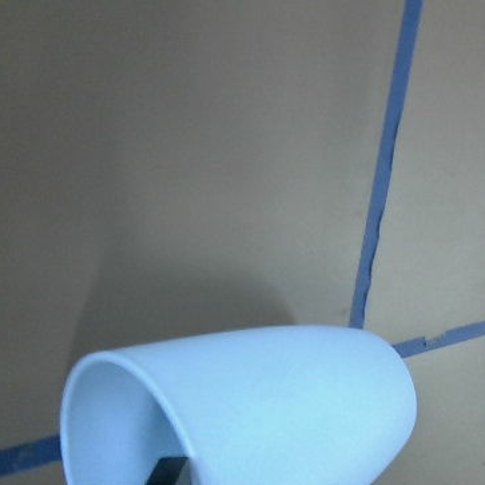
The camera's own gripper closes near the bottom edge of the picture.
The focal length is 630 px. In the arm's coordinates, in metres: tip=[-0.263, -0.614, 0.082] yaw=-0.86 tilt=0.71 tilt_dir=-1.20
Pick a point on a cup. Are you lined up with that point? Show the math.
Cup: at (287, 420)
Going straight down, the gripper lands at: (312, 433)
Error right in the image ≈ -0.007 m
Error up in the image ≈ 0.006 m
Image right, in the arm's axes = (cos(yaw), sin(yaw)) = (cos(-0.86), sin(-0.86)) = (0.652, -0.758)
Image up, in the arm's axes = (-sin(yaw), cos(yaw)) = (0.758, 0.652)
Move = error right * image right + error up * image up = -0.007 * (0.652, -0.758) + 0.006 * (0.758, 0.652) = (0.000, 0.009) m
New position = tip + move = (-0.263, -0.614) + (0.000, 0.009) = (-0.263, -0.605) m
Length of the move = sqrt(0.000^2 + 0.009^2) = 0.009 m
Lined up (within 0.02 m)? 0.009 < 0.02, so yes
